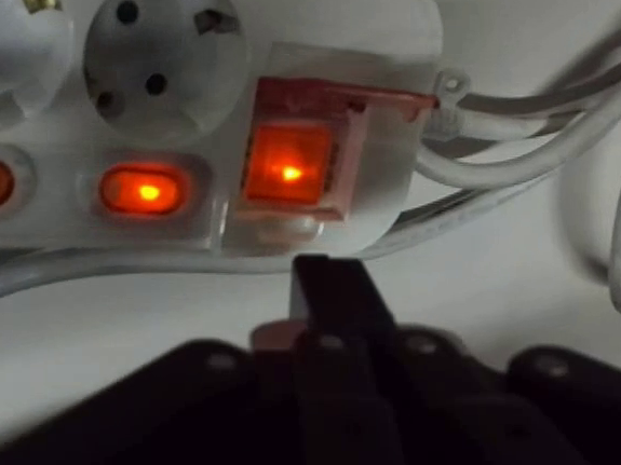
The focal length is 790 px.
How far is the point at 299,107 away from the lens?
0.197 meters

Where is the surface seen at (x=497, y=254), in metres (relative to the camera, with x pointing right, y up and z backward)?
(0.068, -0.008, -0.311)

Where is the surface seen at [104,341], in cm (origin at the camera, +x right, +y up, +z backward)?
(-6.3, -3.4, -23.7)

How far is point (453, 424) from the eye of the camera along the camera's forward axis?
106 millimetres

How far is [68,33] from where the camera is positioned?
0.535 feet

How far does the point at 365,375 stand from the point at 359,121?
98 mm

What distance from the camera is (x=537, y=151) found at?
267 mm

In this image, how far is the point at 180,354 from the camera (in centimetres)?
12.1

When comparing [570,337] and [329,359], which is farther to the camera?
[570,337]

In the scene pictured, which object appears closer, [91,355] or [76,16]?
[76,16]

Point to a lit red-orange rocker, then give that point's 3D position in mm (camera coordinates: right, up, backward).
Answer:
[288,164], at (-6, 17, -203)

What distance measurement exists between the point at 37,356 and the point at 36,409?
0.060 feet

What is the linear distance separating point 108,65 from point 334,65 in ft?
0.181

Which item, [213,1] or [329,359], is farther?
[213,1]

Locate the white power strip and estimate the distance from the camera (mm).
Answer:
(348, 8), 193 mm

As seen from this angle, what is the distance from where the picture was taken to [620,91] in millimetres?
274

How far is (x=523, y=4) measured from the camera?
0.904 feet

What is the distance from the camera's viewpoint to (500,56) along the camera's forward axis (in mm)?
279

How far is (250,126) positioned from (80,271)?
6.1 centimetres
